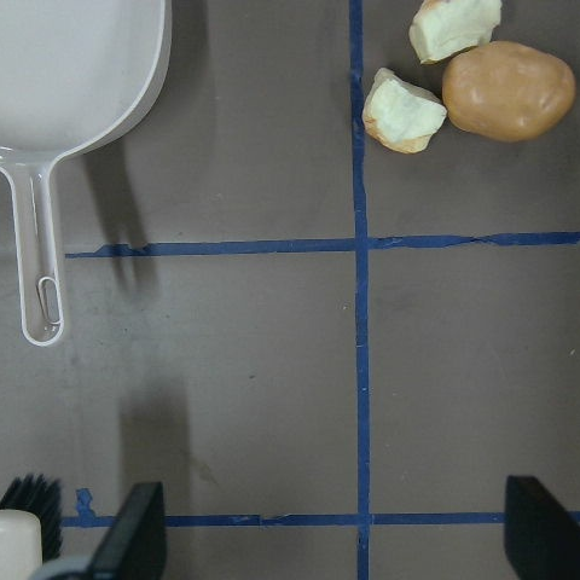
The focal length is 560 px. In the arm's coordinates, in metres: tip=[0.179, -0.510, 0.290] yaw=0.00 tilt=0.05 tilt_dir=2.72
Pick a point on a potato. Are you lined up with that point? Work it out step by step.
Potato: at (508, 91)
Going straight down, the gripper lands at: (320, 325)
Gap right in the image ≈ 0.136 m
Gap up in the image ≈ 0.173 m
Image right, in the arm's axes = (cos(yaw), sin(yaw)) = (cos(0.00), sin(0.00)) = (1.000, 0.000)
Image up, in the arm's axes = (-sin(yaw), cos(yaw)) = (0.000, 1.000)
Move = gap right × image right + gap up × image up = 0.136 × (1.000, 0.000) + 0.173 × (0.000, 1.000) = (0.136, 0.173) m
Target = tip + move = (0.179, -0.510) + (0.136, 0.173) = (0.315, -0.337) m
Length of the move = √(0.136² + 0.173²) = 0.220 m
Lined up (within 0.02 m)? 0.220 ≥ 0.02, so no
